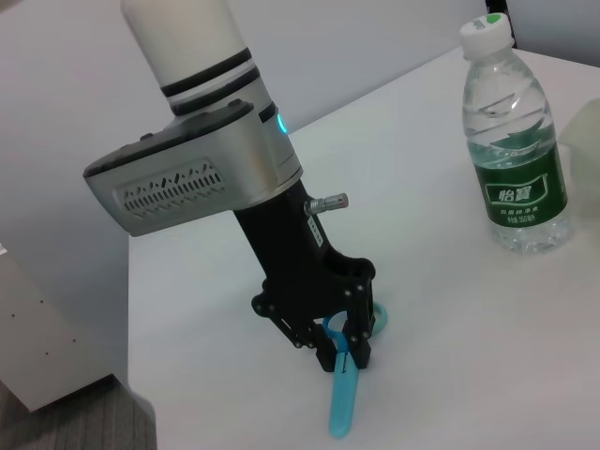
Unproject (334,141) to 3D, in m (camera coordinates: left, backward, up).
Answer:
(-0.038, -0.775, 0.116)

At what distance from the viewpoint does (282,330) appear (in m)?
0.40

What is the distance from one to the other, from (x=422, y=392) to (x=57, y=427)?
1.56 meters

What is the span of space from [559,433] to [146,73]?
2.189ft

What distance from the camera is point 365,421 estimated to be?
14.79 inches

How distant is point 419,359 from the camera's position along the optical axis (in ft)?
1.31

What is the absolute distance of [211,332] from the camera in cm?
52.4

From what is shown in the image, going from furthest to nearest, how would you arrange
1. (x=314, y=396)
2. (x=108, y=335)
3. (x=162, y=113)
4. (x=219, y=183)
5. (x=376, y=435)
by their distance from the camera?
1. (x=108, y=335)
2. (x=162, y=113)
3. (x=314, y=396)
4. (x=376, y=435)
5. (x=219, y=183)

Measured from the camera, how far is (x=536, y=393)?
1.127 feet

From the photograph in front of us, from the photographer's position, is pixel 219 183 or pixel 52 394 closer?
pixel 219 183

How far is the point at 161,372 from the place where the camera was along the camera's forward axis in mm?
503

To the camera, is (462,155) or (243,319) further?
(462,155)

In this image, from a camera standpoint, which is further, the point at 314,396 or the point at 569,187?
the point at 569,187

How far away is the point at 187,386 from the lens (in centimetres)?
47.4

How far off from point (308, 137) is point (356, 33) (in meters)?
0.17

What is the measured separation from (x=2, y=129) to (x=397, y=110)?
52.2cm

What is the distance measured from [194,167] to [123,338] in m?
0.72

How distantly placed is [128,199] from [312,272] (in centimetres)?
12.0

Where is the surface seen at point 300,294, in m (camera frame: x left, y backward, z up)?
(0.004, -0.373, -0.045)

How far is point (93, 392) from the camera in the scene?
171.8 cm

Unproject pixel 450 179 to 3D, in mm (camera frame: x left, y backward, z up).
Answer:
(-146, -578, 47)

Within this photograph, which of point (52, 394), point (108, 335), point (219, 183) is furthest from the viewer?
point (52, 394)

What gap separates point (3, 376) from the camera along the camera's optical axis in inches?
61.38
